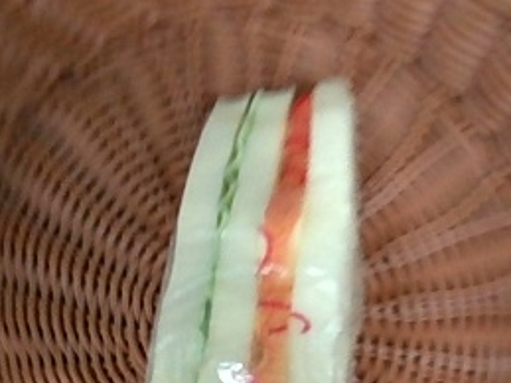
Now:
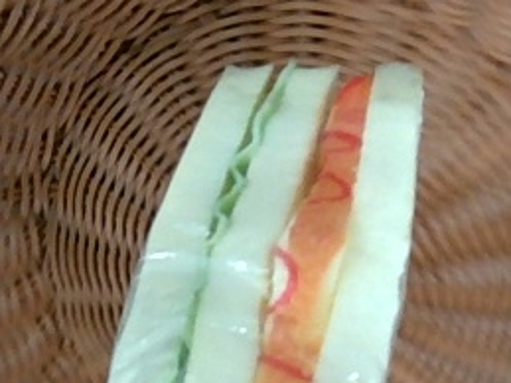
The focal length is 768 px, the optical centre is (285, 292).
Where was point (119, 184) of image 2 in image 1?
[53, 222]
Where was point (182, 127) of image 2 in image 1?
[126, 160]
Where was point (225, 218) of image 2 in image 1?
[227, 210]
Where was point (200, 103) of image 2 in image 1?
[143, 136]
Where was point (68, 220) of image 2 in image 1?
out of view
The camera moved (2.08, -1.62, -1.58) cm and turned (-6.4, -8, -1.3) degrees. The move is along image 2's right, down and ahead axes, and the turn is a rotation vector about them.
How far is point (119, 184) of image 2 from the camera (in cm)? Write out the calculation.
Same point in image 1: (53, 222)
Lens distortion: small
With the camera's turn undone = (53, 222) rotated by (6.4, 8, 1.3) degrees = (166, 134)
Parallax in y = 134 − 184 = -50 px
Pixels from centre = 134 − 292 = -158 px
Depth = (focal length × move down − pixels from centre × move ahead) / parallax = (768 × (-1.62) − (-158) × (-1.58)) / (-50) = (-1244.16 − 249.64) / (-50) = -1493.8 / (-50) = 29.9 cm
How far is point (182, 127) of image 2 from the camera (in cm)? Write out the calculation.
Same point in image 1: (126, 160)
Lens distortion: small
With the camera's turn undone = (126, 160) rotated by (6.4, 8, 1.3) degrees = (237, 70)
Parallax in y = 70 − 127 = -57 px
Pixels from centre = 70 − 292 = -222 px
Depth = (focal length × move down − pixels from centre × move ahead) / parallax = (768 × (-1.62) − (-222) × (-1.58)) / (-57) = (-1244.16 − 350.76) / (-57) = -1594.92 / (-57) = 28.0 cm
